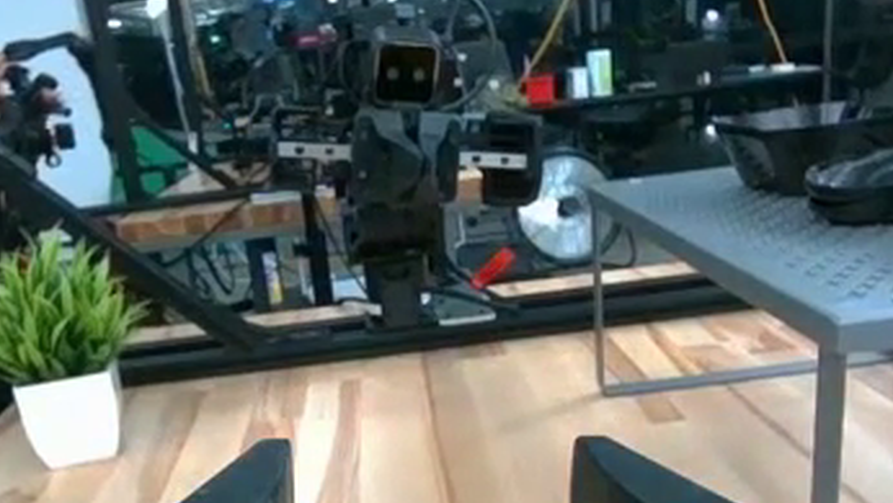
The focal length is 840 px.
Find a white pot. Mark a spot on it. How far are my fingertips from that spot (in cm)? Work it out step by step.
Where the fingertips would meet: at (453, 483), depth: about 10.9 cm
White pot: at (68, 411), depth: about 59.4 cm
Forward = object depth - fingertip depth = 59.4 - 10.9 = 48.5 cm
Right of the fingertips: about -22.6 cm
Down from the fingertips: about 3.2 cm
Distance = sqrt(forward^2 + right^2 + down^2) = sqrt(48.5^2 + (-22.6)^2 + 3.2^2) = 53.6 cm
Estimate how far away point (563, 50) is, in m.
4.193
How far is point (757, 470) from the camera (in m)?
0.486
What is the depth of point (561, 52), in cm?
419.8
